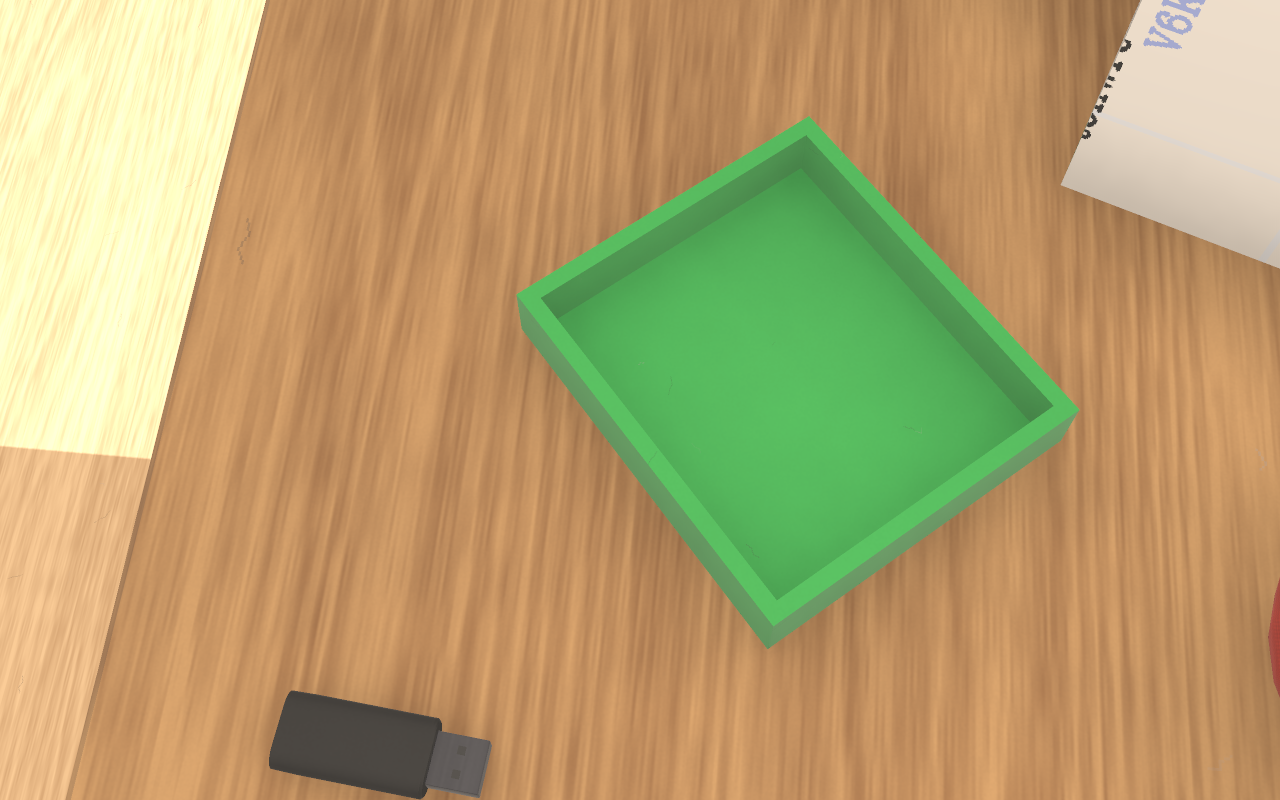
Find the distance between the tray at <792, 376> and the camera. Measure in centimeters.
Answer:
approx. 37.9 cm
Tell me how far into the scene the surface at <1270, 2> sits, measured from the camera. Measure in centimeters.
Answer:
approx. 32.3 cm
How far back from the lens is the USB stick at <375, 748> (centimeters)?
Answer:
approx. 33.4 cm
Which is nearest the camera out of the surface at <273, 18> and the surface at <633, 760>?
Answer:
the surface at <633, 760>
